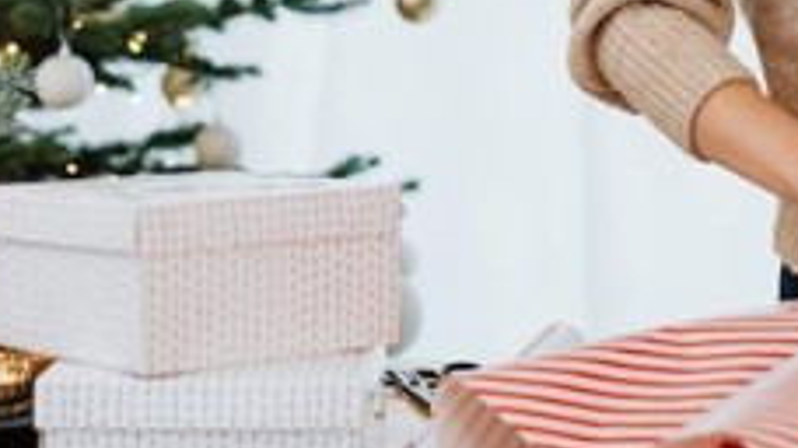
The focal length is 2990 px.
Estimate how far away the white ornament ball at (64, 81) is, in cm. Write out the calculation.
Edge pixels: (64, 44), (64, 110)
True size ≈ 7.0 cm
Size in the image = 110 − 44 = 66 px
Distance from the camera = focal length × true size ÷ size in the image = 2990 × 7.0 ÷ 66 = 317.1 cm
